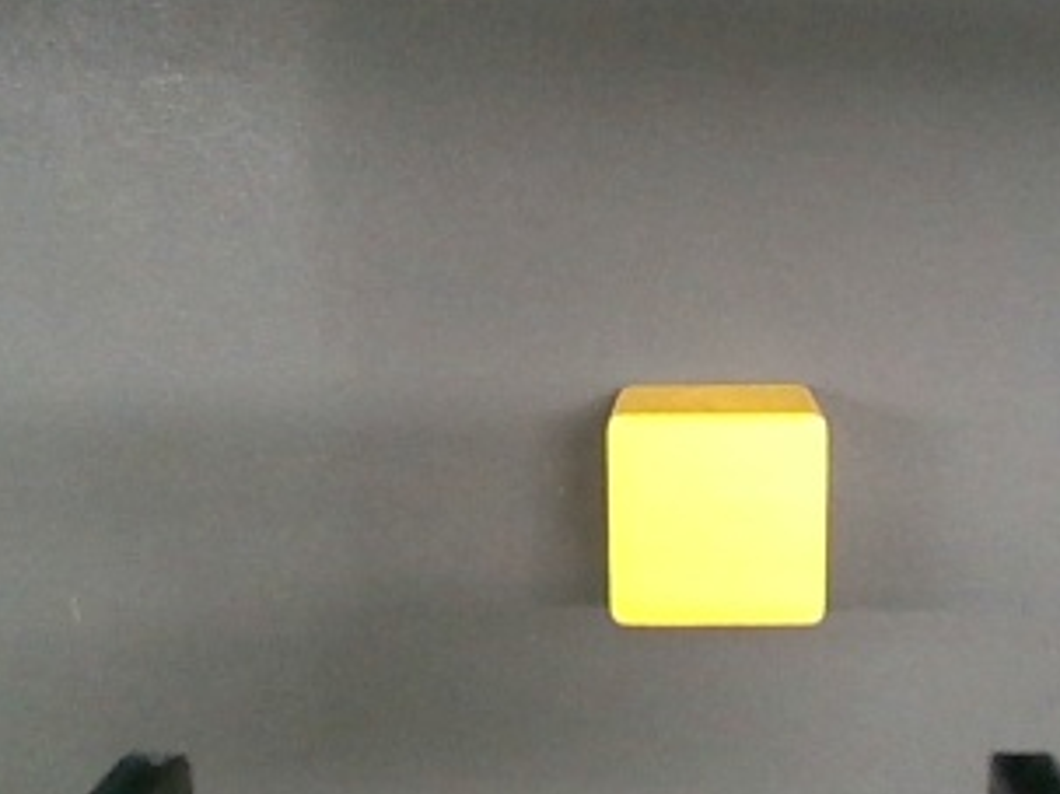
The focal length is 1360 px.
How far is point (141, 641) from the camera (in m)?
0.367
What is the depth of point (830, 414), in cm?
35.7
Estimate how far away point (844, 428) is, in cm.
35.8
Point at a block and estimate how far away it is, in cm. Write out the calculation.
Position in the image: (718, 466)
Edges: (610, 505), (827, 505)
Size in pixels = 827 - 610 = 217 px
True size ~ 4.9 cm
Depth = focal length * true size / size in pixels = 1360 * 4.9 / 217 = 30.7 cm
